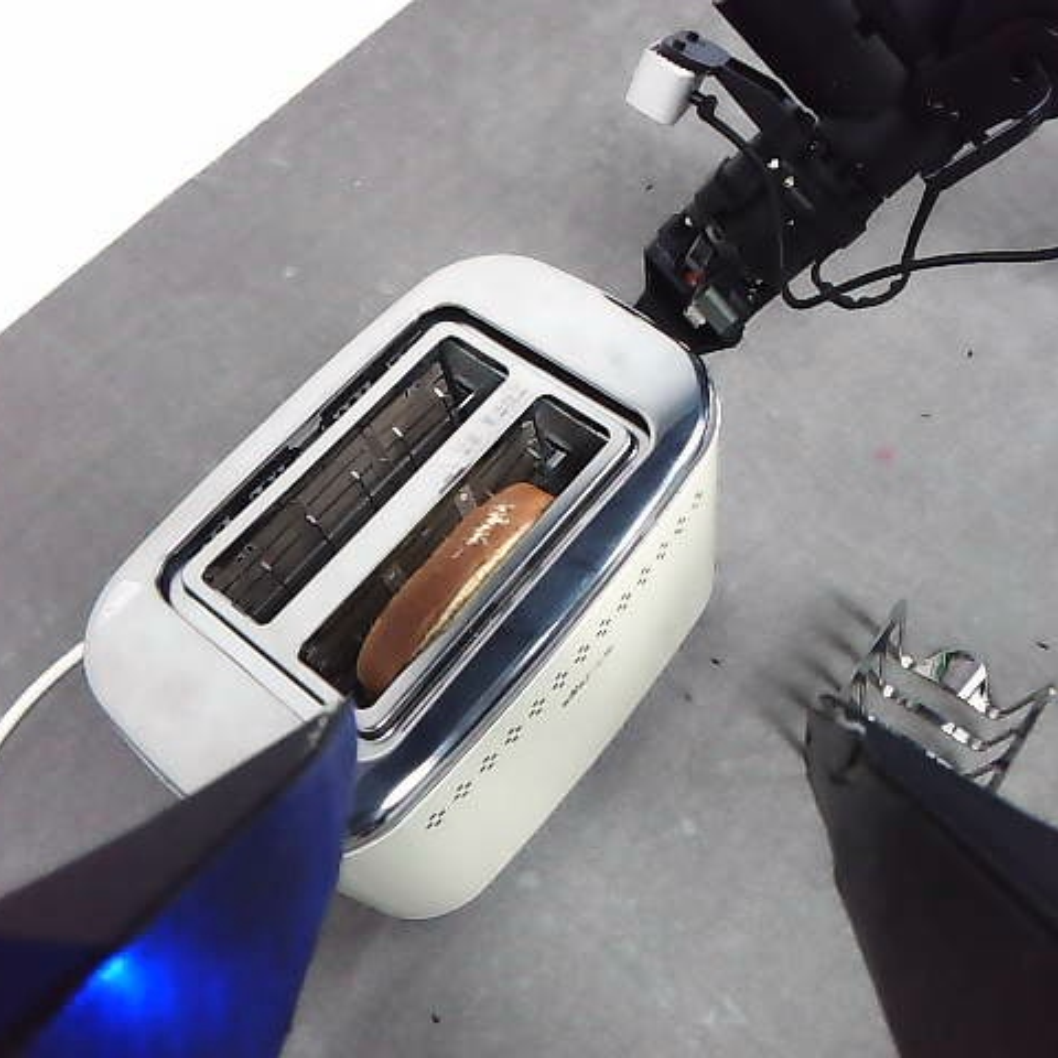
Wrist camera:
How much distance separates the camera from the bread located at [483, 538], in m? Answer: 0.364 m.
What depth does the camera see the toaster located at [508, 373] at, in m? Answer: 0.408 m.
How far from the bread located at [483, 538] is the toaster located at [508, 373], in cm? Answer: 8.1 cm.
